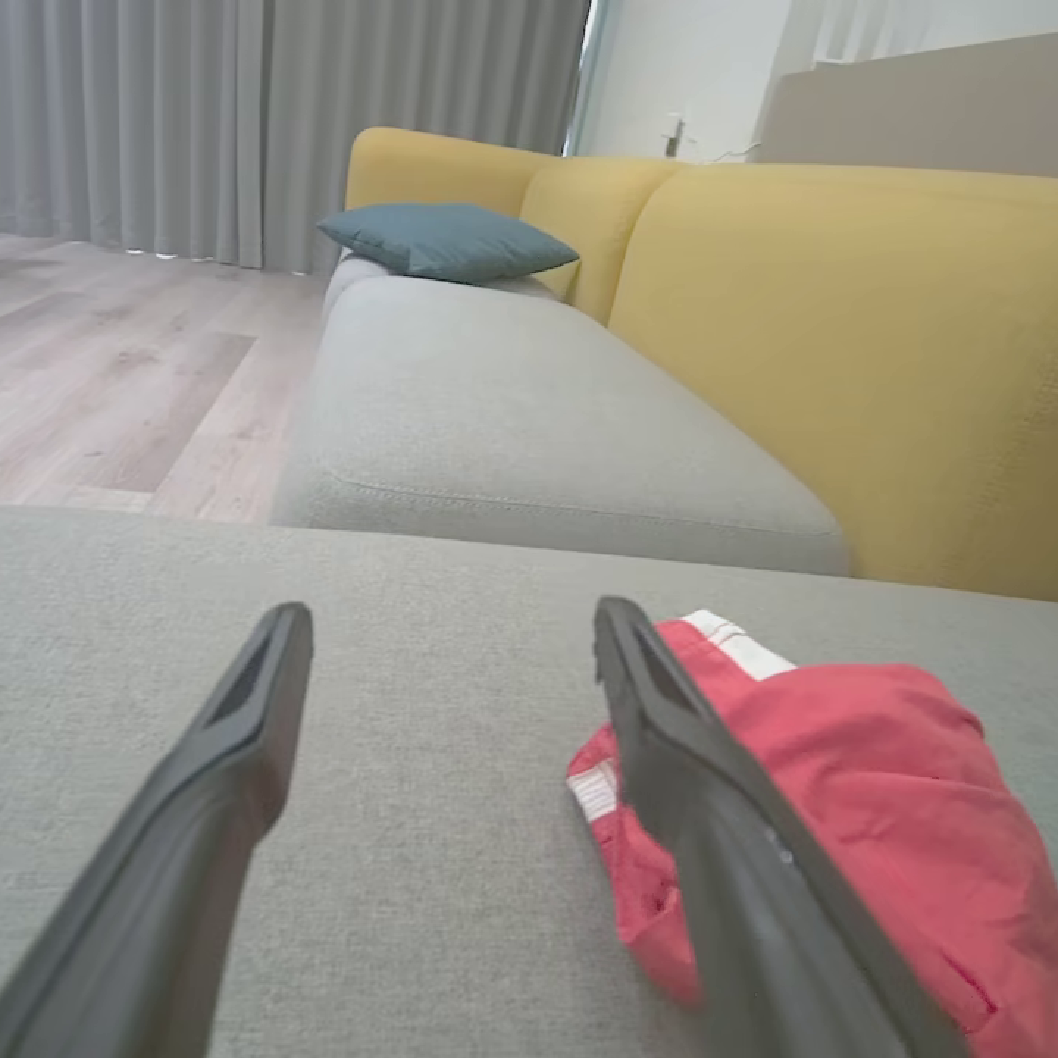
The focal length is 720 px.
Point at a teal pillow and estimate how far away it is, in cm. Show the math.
Position in the image: (438, 240)
Endpoints: (338, 243), (563, 243)
Apparent span = 563 - 338 = 225 px
Real span ≈ 54.7 cm
Depth = focal length × real span / apparent span = 720 × 54.7 / 225 = 175.0 cm
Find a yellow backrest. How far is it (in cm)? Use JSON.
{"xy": [1013, 350], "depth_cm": 60.0}
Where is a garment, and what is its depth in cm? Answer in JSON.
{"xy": [863, 739], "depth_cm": 22.9}
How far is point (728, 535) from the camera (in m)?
0.67
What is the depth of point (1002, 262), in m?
0.62
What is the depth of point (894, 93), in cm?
121.9
